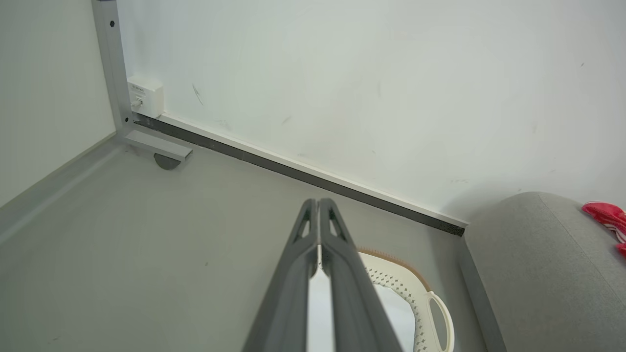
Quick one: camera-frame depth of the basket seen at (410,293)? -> The camera is 506 millimeters from the basket seen at (410,293).
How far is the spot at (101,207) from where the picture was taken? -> It's 528 millimeters away.
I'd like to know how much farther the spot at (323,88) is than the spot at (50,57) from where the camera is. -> Looks like 243 millimeters.
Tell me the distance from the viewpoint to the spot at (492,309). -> Roughly 545 millimeters from the viewpoint.
